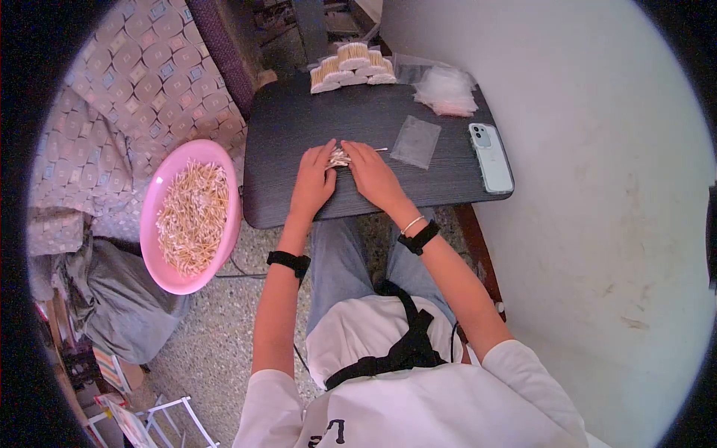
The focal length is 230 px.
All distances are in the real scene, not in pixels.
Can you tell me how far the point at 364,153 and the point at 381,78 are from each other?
0.690ft

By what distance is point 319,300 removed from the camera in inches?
19.96

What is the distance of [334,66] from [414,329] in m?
0.553

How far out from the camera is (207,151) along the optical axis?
0.395 m

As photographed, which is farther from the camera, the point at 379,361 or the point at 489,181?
the point at 489,181

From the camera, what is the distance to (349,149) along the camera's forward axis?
390mm

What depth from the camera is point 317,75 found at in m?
0.413

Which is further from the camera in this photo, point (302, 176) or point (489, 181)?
point (489, 181)

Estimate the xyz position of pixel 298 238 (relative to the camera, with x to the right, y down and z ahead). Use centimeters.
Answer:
(-13.0, 0.3, 37.0)

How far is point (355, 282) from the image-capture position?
0.531m

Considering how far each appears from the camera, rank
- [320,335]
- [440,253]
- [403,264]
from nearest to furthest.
[440,253] < [320,335] < [403,264]

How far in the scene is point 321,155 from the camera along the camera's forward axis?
1.227 ft

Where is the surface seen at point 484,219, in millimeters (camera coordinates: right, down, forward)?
(372, -59, 724)

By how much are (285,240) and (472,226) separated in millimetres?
695

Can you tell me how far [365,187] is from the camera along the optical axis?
383mm

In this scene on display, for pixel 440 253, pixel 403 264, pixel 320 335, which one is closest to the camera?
pixel 440 253

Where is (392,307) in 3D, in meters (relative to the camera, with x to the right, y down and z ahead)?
(0.032, 0.137, 0.435)

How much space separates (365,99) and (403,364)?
537mm

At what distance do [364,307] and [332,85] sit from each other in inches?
18.83

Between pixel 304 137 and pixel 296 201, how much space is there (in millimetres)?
158

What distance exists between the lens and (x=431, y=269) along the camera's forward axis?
35.8 cm

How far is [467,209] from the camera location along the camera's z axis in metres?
0.827

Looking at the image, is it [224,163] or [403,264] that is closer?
[224,163]
